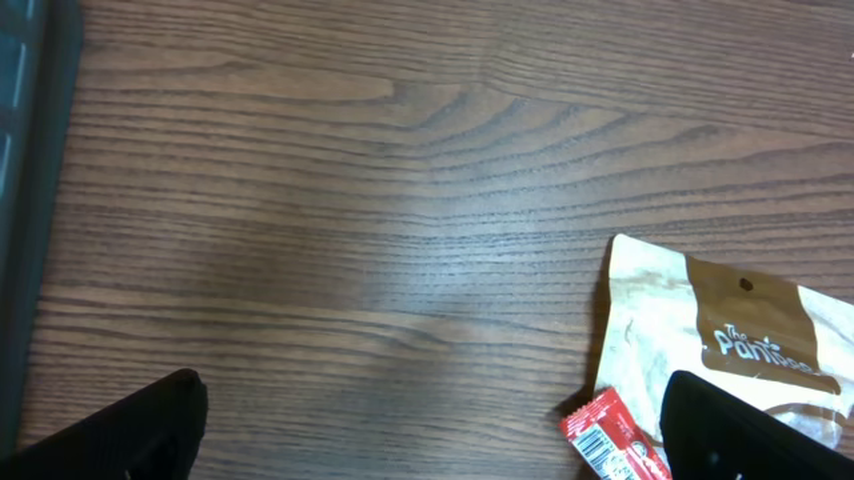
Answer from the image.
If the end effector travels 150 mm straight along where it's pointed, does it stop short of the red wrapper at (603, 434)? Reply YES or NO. NO
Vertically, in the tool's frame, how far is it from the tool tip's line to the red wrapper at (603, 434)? Looks like 105 mm down.
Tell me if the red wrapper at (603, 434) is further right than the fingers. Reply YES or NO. YES
